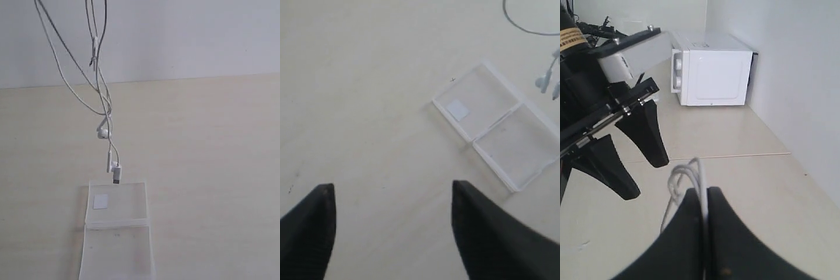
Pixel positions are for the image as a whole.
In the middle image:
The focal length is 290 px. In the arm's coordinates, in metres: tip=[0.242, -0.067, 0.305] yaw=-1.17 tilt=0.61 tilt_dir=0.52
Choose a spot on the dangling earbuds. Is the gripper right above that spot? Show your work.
Dangling earbuds: at (546, 82)
Going straight down, the gripper lands at: (407, 200)
Error right in the picture: about 0.221 m
Error up in the picture: about 0.183 m
Picture right, in the arm's axes = (cos(yaw), sin(yaw)) = (cos(-1.17), sin(-1.17)) = (0.390, -0.921)
Picture up, in the arm's axes = (-sin(yaw), cos(yaw)) = (0.921, 0.390)
Move = error right * picture right + error up * picture up = 0.221 * (0.390, -0.921) + 0.183 * (0.921, 0.390) = (0.255, -0.132) m
Target = tip + move = (0.242, -0.067) + (0.255, -0.132) = (0.497, -0.199) m
Distance to move = sqrt(0.255^2 + (-0.132)^2) = 0.287 m
Lined up (within 0.02 m)? 0.287 >= 0.02, so no
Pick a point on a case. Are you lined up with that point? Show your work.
Case: at (519, 145)
Going straight down, the gripper lands at: (407, 200)
Error right in the picture: about 0.170 m
Error up in the picture: about 0.080 m
Picture right, in the arm's axes = (cos(yaw), sin(yaw)) = (cos(-1.17), sin(-1.17)) = (0.390, -0.921)
Picture up, in the arm's axes = (-sin(yaw), cos(yaw)) = (0.921, 0.390)
Move = error right * picture right + error up * picture up = 0.170 * (0.390, -0.921) + 0.080 * (0.921, 0.390) = (0.140, -0.125) m
Target = tip + move = (0.242, -0.067) + (0.140, -0.125) = (0.382, -0.192) m
Distance to move = sqrt(0.140^2 + (-0.125)^2) = 0.188 m
Lined up (within 0.02 m)? 0.188 >= 0.02, so no
